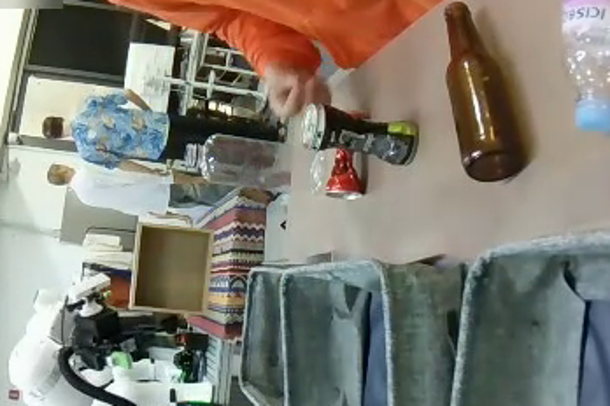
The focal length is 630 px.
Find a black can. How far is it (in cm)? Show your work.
Location: (328, 128)
Endpoints: (304, 125), (416, 145)
Size in pixels = √((416 − 304)² + (145 − 125)²) = 114 px
Physical size ≈ 13.4 cm
Depth = focal length × physical size ÷ size in pixels = 630 × 13.4 ÷ 114 = 74.1 cm
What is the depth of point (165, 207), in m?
4.760
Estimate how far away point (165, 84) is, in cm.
492.9
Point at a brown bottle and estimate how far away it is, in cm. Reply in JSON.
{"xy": [493, 151], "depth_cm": 50.3}
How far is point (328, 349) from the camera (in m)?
0.795
